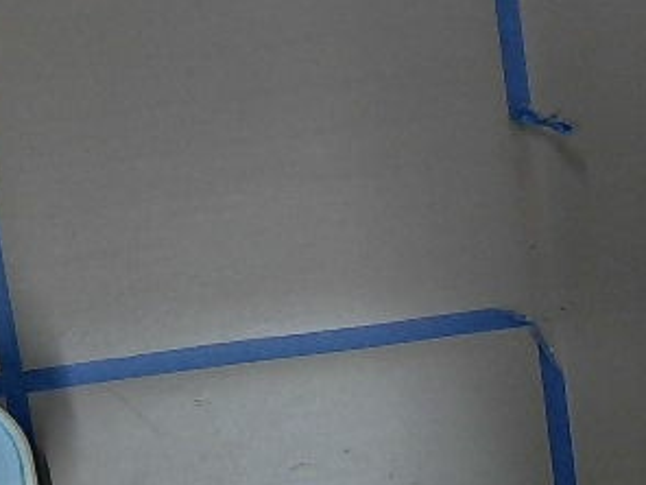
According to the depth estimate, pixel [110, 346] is 18.2 inches from the camera.
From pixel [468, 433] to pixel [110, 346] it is 6.4 inches.
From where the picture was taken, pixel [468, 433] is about 17.3 inches away.
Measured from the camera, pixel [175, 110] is 17.9 inches away.
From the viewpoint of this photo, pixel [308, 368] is 17.7 inches away.
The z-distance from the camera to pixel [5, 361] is 18.4 inches.
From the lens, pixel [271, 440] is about 17.8 inches away.
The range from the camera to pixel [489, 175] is 17.2 inches.
